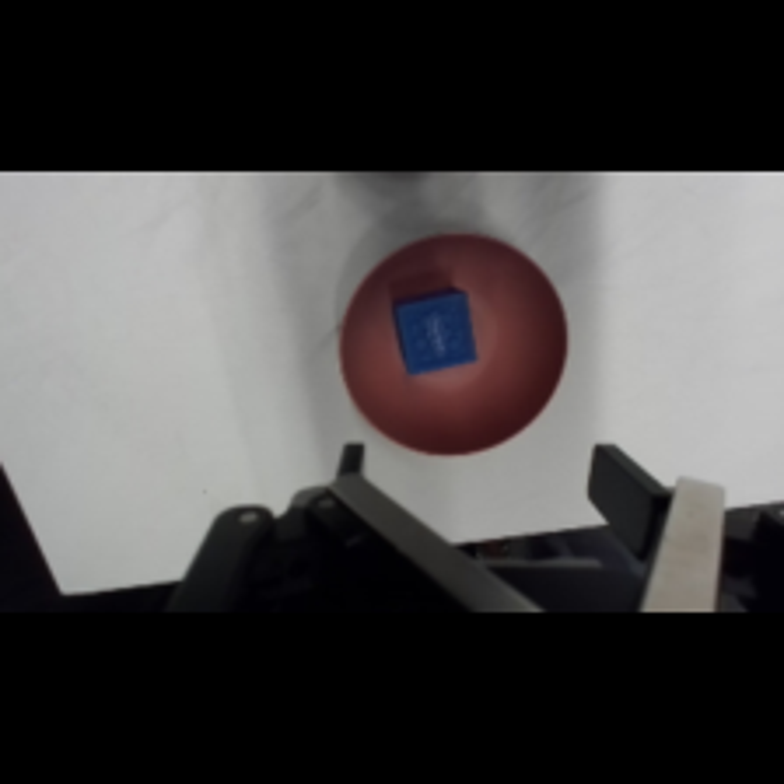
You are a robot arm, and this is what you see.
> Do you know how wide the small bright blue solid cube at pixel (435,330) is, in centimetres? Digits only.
6.0
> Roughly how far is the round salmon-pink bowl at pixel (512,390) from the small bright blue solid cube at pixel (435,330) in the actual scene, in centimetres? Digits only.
8.6
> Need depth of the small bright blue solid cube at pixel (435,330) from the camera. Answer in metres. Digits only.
0.349
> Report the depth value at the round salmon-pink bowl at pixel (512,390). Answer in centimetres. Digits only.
36.7
